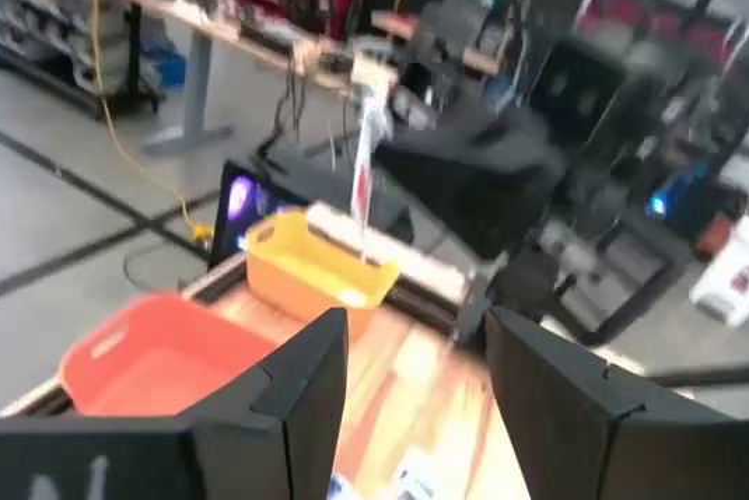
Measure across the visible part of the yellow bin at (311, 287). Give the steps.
True span ≈ 20.6 cm
Edges: (248, 235), (376, 309)
Apparent span = sqrt((376 - 248)^2 + (309 - 235)^2) = 148 px
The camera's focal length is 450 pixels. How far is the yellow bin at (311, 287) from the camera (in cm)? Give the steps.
Depth = focal length * true span / apparent span = 450 * 20.6 / 148 = 62.6 cm
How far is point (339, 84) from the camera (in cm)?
192.3
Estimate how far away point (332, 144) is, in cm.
319.5
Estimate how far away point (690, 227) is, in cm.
353.1
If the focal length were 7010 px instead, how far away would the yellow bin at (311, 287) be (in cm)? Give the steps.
Depth = focal length * true span / apparent span = 7010 * 20.6 / 148 = 975.7 cm
